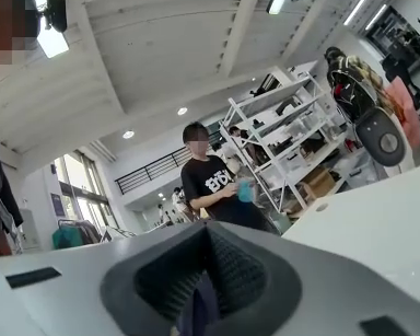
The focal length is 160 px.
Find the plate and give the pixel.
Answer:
[406,280]

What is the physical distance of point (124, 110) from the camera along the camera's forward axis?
7.751 ft

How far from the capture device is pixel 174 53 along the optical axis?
2023 millimetres

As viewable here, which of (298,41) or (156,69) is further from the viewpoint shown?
(298,41)

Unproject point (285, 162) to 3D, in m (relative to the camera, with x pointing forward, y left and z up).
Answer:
(2.140, -1.029, 0.055)

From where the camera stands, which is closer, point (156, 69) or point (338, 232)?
point (338, 232)

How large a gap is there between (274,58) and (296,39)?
2.393 ft

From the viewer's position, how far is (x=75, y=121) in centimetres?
205.2

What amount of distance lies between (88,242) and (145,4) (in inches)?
142.79

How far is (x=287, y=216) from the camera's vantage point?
2.34 metres

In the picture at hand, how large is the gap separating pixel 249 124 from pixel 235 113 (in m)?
0.35

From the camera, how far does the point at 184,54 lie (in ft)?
7.04

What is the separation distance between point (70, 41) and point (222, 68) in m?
2.57

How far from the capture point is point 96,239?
271.0cm

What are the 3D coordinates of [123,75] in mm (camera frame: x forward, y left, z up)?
(1893, 1220, 1260)

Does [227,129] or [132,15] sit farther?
[227,129]

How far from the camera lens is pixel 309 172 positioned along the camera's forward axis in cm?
225.5

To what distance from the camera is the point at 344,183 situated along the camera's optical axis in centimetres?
218.6
